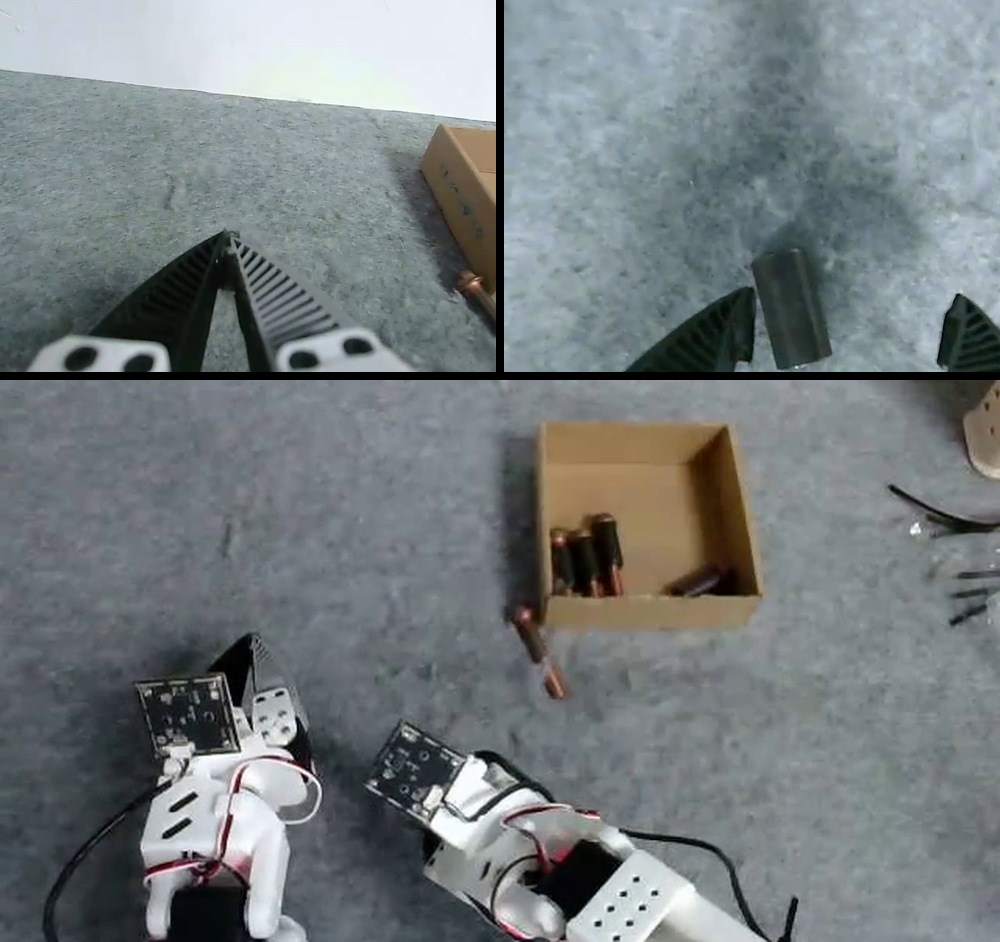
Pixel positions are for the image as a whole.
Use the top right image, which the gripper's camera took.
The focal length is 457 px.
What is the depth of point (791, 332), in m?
0.14
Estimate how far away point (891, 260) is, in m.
0.16
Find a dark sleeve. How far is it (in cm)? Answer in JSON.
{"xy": [790, 309], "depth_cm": 13.9}
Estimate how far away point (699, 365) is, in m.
0.10
